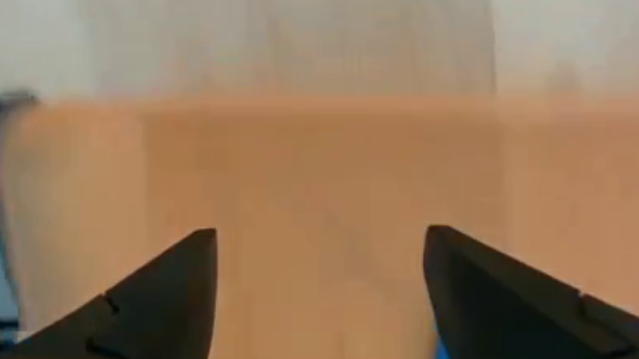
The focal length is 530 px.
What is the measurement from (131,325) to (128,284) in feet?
0.04

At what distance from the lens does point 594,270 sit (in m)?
0.18

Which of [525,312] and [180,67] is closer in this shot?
[525,312]

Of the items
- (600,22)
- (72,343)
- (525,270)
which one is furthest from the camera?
(600,22)

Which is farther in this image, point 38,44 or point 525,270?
point 38,44

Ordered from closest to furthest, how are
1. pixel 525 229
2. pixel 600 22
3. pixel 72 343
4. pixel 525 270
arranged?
pixel 72 343
pixel 525 270
pixel 600 22
pixel 525 229

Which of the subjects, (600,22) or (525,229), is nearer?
(600,22)

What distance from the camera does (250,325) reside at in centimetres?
20.8

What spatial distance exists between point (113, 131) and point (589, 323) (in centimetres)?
16.8

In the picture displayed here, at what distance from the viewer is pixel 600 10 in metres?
0.16

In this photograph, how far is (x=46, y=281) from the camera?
0.21 metres

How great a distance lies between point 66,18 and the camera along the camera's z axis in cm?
18.1

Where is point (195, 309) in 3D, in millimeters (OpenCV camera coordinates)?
(-20, 21, 85)

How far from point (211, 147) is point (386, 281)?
7.9 centimetres

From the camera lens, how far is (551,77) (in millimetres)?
168

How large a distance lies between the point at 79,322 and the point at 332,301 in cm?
14.3

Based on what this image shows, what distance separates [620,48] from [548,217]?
5.6cm

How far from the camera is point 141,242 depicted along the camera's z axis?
0.669ft

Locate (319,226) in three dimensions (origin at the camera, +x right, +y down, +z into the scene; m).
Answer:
(-0.001, 0.017, 0.192)

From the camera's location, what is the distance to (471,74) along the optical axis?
17.1 centimetres

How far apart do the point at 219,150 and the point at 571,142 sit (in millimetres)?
115

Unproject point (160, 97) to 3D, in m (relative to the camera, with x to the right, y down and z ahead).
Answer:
(-0.057, -0.030, 0.186)

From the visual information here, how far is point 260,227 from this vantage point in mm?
195
